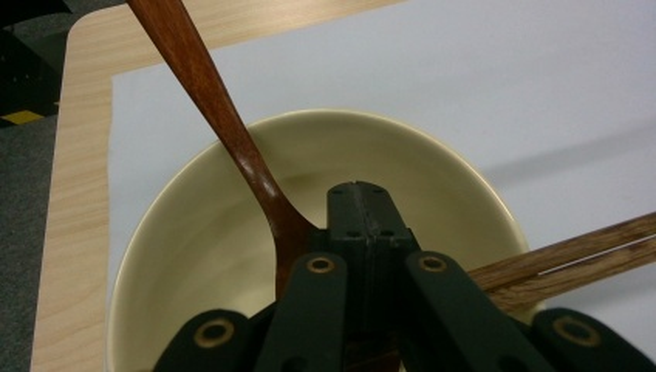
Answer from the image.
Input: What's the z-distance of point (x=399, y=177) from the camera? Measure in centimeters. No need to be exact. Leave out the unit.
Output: 13
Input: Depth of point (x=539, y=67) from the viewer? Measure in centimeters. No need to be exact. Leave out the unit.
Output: 20
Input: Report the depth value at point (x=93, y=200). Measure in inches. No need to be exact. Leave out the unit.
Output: 8
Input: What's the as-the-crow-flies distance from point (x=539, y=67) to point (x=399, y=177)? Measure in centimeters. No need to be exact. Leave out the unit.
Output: 14
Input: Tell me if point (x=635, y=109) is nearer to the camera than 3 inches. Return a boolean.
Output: false
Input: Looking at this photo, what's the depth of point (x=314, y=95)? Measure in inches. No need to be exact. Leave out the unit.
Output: 8
